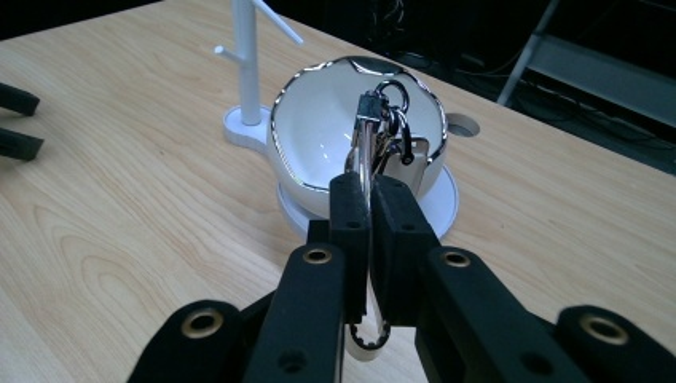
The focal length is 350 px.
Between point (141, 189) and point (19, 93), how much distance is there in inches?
6.92

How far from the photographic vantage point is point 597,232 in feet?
1.06

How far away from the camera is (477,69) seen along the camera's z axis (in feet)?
6.05

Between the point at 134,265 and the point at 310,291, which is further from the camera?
the point at 134,265

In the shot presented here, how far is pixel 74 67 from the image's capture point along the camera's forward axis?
43.7cm

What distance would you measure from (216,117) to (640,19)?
4.983 ft

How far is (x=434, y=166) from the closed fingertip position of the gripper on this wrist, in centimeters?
13.9

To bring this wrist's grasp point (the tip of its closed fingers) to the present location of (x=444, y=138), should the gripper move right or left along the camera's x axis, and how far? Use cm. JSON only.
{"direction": "right", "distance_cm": 6.7}

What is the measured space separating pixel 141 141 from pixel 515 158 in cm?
40.5

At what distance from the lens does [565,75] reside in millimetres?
1373

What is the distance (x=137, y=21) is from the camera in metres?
0.54

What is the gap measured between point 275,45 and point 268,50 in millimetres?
19

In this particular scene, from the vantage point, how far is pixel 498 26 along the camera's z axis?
1.67 m

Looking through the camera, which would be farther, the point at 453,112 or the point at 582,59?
the point at 582,59

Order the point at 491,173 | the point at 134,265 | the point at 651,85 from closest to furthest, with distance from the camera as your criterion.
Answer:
1. the point at 134,265
2. the point at 491,173
3. the point at 651,85

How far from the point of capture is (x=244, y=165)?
342 millimetres

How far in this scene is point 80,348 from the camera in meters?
0.22

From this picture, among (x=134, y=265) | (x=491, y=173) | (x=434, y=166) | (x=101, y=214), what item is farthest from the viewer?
(x=491, y=173)

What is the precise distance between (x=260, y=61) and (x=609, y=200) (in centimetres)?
45.9

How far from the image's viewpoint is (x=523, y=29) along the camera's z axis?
161.0cm

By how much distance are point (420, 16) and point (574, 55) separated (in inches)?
28.19

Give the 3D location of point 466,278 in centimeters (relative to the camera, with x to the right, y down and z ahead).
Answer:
(2.4, 1.7, 6.5)

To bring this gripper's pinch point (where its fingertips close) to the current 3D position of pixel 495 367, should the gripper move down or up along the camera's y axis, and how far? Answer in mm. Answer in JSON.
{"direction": "down", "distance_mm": 18}

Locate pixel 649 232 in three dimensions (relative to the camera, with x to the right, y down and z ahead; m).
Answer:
(0.300, 0.039, 0.331)

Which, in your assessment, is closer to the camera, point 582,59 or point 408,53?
point 582,59

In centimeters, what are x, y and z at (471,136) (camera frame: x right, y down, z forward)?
(16.0, -6.5, 41.4)

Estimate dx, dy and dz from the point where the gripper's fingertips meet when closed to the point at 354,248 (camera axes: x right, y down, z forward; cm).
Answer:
(-0.5, 0.7, -3.1)
